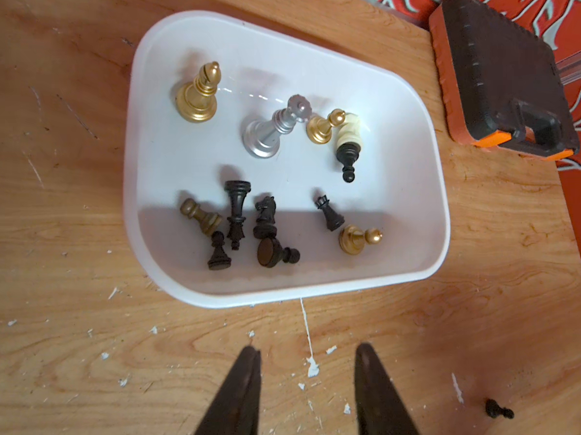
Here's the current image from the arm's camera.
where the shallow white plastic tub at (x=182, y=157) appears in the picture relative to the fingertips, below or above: above
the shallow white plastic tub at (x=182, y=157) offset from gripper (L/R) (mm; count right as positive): -88
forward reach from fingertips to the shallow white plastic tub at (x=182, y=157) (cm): 15.1
